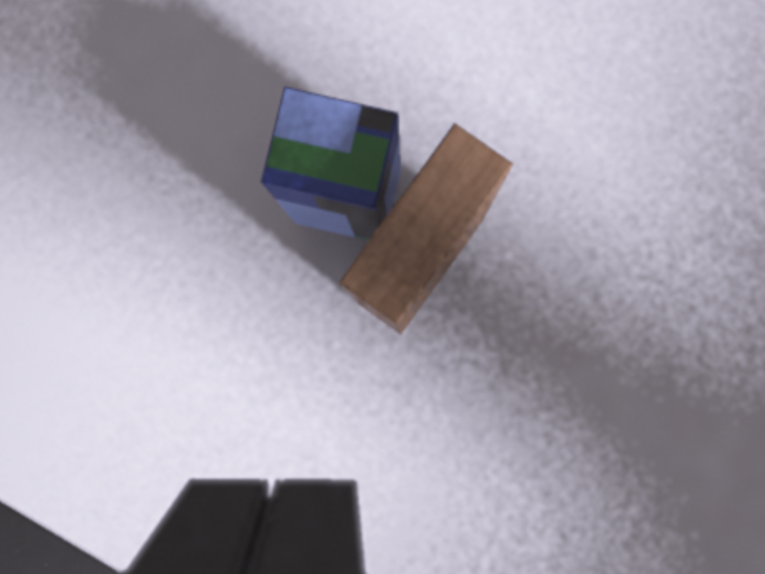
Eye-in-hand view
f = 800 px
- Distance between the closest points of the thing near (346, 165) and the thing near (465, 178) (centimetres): 0.7
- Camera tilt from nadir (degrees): 5
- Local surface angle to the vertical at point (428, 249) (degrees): 90
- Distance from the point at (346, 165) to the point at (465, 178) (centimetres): 4.2
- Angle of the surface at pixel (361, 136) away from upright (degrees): 90
